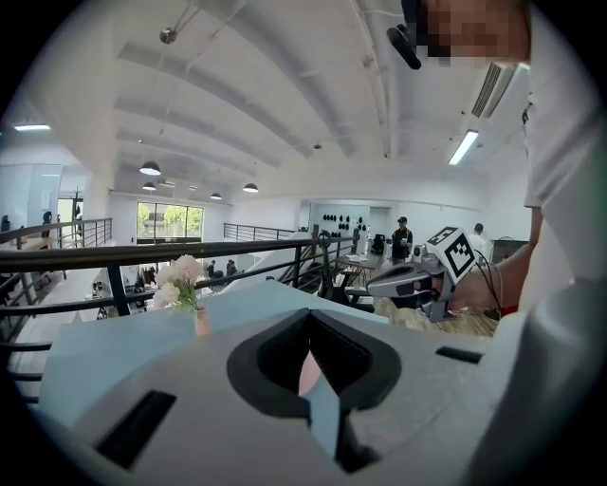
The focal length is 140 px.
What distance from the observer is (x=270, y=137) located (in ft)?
11.993

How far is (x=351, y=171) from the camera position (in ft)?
13.495

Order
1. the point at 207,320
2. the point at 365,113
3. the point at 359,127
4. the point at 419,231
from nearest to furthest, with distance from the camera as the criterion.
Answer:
the point at 207,320 → the point at 365,113 → the point at 359,127 → the point at 419,231

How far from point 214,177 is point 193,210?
2031 millimetres

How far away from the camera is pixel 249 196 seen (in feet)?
20.957

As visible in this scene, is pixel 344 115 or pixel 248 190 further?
pixel 248 190

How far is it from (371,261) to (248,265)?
640.3 centimetres

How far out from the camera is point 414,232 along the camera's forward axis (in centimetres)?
333.8

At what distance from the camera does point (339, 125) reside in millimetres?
2903

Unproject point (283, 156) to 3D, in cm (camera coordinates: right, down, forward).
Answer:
(-85.4, -307.8, 483.6)

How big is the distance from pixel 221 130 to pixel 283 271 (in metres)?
4.365

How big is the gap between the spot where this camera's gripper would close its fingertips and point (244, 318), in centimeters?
57.9

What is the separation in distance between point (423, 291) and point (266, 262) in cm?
310.8

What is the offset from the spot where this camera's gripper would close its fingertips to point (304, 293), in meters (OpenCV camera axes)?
(-0.016, 0.288, 0.746)

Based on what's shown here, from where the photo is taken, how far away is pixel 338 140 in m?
3.294

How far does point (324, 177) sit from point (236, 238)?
4983mm

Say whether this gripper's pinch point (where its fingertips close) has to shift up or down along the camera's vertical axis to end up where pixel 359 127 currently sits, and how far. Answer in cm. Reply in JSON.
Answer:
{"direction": "up", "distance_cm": 272.5}

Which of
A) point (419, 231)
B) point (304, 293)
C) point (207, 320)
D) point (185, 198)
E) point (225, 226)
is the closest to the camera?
point (207, 320)

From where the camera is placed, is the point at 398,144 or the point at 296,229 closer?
the point at 398,144

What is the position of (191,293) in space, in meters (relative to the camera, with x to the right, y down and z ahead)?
(-0.312, 0.149, 0.313)

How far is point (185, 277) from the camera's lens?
0.956 feet

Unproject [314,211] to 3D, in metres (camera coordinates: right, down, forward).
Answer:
(0.363, -1.224, 6.187)

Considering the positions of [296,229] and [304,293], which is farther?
[296,229]

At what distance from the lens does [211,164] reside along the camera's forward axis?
4.829 m

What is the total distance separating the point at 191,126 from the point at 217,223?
5.073 m

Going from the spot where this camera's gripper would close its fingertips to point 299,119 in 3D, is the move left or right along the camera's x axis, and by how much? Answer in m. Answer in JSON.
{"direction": "left", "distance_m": 0.177}

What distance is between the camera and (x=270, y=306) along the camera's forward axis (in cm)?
66.7
